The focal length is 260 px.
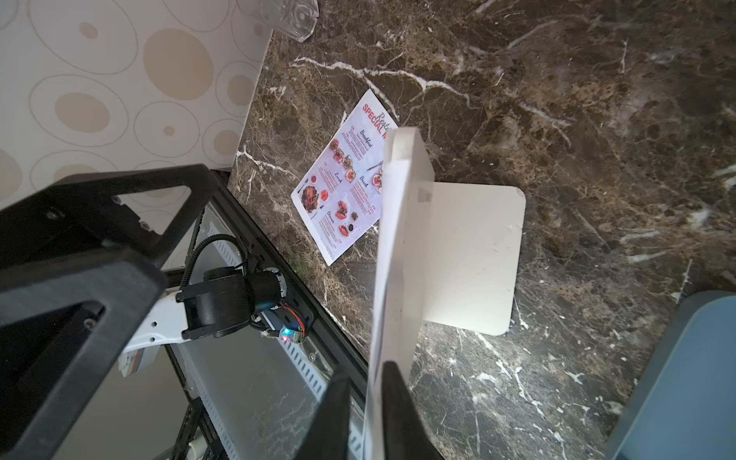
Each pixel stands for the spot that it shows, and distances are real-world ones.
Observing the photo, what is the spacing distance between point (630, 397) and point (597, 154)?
0.646ft

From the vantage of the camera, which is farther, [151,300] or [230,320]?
[230,320]

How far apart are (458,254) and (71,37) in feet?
1.880

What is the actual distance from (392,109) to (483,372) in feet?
1.027

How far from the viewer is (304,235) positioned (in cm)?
44.0

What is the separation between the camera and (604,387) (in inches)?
9.42

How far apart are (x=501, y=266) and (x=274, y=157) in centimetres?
39.7

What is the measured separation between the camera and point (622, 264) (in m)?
0.228

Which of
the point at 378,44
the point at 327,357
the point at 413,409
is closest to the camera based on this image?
the point at 413,409

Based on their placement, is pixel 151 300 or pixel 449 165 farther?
pixel 449 165

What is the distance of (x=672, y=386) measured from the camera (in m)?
0.190

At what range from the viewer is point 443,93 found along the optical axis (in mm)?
301

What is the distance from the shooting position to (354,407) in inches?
15.65

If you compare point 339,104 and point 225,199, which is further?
point 225,199

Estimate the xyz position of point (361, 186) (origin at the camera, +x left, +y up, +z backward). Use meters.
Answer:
(0.010, 0.057, -0.370)

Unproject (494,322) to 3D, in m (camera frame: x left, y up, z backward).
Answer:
(-0.134, -0.092, -0.279)

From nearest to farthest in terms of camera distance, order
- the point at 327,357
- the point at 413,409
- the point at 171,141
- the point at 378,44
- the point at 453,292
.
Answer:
1. the point at 413,409
2. the point at 453,292
3. the point at 378,44
4. the point at 327,357
5. the point at 171,141

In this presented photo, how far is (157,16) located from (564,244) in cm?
61.6

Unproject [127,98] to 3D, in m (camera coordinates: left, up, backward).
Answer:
(0.397, 0.202, -0.422)

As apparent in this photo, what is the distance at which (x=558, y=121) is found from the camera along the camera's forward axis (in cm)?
24.5

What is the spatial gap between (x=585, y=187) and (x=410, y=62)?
228 mm

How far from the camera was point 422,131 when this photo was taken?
0.317 m

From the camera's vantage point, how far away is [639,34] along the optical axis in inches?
8.40
